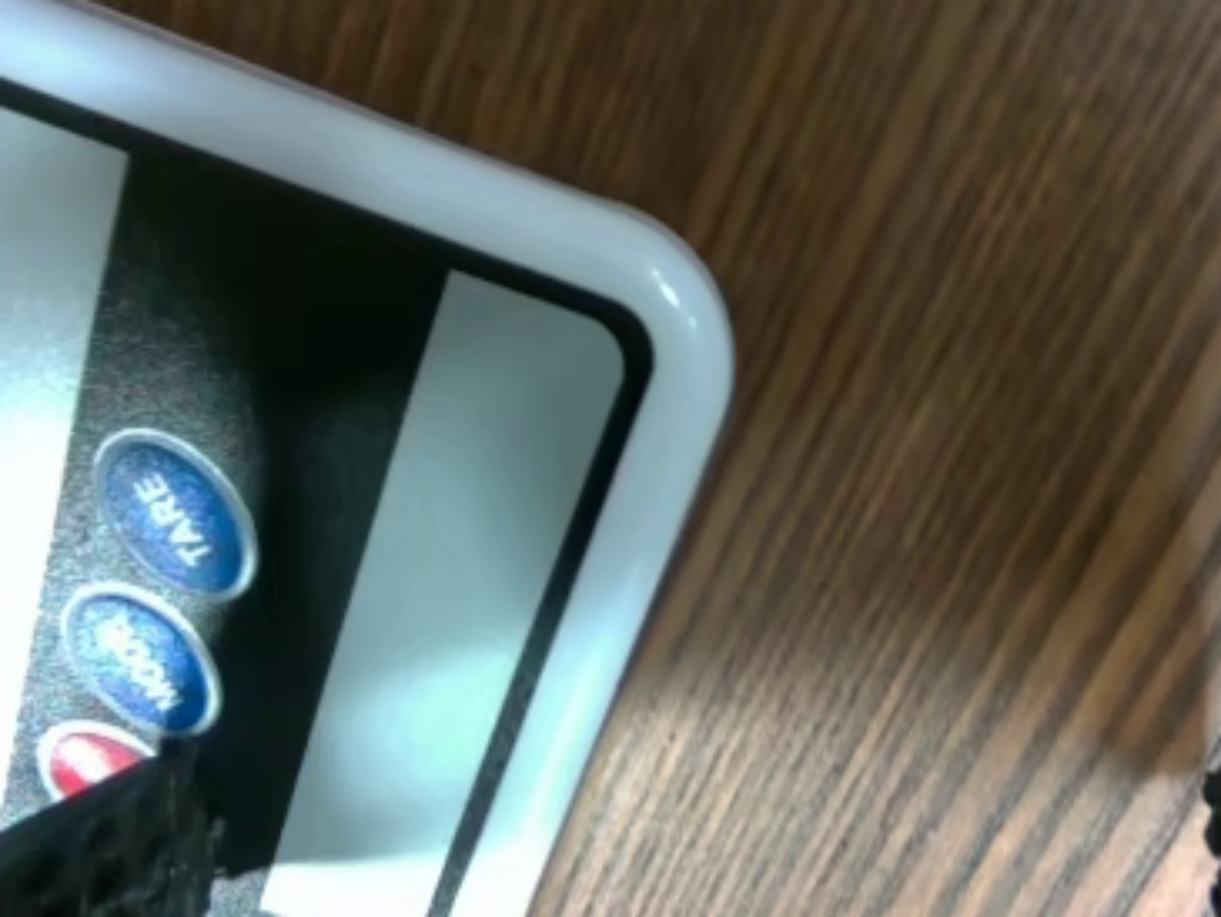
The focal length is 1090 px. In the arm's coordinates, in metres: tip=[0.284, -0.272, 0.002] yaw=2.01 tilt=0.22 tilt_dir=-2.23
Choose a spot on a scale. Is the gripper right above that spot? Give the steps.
Scale: pixel (195, 399)
Going straight down, the gripper lands at: (744, 741)
Gap right in the picture ≈ -0.040 m
Gap up in the picture ≈ 0.039 m
Picture right, in the arm's axes = (cos(yaw), sin(yaw)) = (cos(2.01), sin(2.01)) = (-0.425, 0.905)
Picture up, in the arm's axes = (-sin(yaw), cos(yaw)) = (-0.905, -0.425)
Move = gap right × picture right + gap up × picture up = -0.040 × (-0.425, 0.905) + 0.039 × (-0.905, -0.425) = (-0.018, -0.053) m
Target = tip + move = (0.284, -0.272) + (-0.018, -0.053) = (0.266, -0.325) m
Distance to move = √((-0.018)² + (-0.053)²) = 0.056 m
Lined up (within 0.02 m)? 0.056 ≥ 0.02, so no
